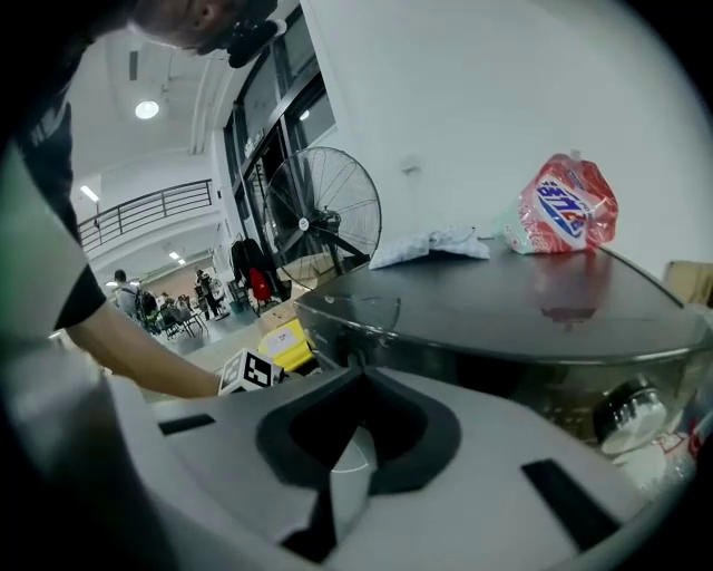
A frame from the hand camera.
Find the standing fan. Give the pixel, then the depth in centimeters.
column 324, row 212, 86.9 centimetres
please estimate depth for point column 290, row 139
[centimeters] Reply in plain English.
It's about 149.3 centimetres away.
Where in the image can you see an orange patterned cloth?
There isn't an orange patterned cloth in this view.
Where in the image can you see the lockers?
I can't see the lockers here.
